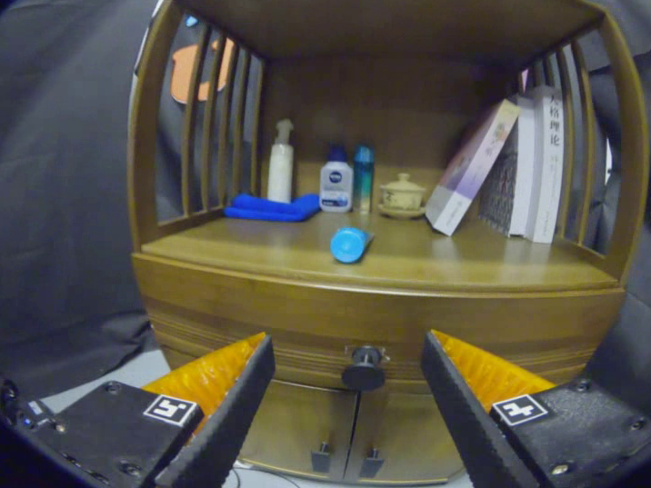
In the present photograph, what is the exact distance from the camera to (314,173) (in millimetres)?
581

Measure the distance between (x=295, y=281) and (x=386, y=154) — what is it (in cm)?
39.6

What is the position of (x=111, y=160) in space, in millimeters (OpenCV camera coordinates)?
(-790, -320, 800)

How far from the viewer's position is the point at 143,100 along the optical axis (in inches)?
9.62

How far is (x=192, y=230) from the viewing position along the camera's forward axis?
38.0 cm

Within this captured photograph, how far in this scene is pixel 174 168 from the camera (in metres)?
0.93

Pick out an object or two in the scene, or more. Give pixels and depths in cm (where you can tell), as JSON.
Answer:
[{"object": "blue bottle", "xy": [350, 244], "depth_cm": 27.0}, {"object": "folded blue cloth", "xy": [272, 207], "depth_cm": 46.4}, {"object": "slim teal bottle", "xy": [364, 178], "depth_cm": 53.4}, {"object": "white pump bottle", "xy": [281, 162], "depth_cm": 54.1}, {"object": "wooden cabinet", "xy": [630, 192]}, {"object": "countertop", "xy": [490, 255], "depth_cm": 30.3}]

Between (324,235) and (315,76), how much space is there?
40.5 centimetres

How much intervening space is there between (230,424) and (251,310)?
19.5cm

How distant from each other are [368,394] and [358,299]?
124 millimetres

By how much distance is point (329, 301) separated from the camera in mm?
248

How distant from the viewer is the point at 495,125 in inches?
12.89

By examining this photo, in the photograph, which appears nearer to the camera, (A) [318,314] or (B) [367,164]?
(A) [318,314]

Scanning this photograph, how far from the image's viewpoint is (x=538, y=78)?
0.33 meters

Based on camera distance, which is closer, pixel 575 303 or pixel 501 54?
pixel 575 303

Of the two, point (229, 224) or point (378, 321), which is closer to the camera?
point (378, 321)

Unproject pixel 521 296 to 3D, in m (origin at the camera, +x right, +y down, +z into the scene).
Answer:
(0.172, 0.058, 0.214)

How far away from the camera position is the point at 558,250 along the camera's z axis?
31.1 centimetres
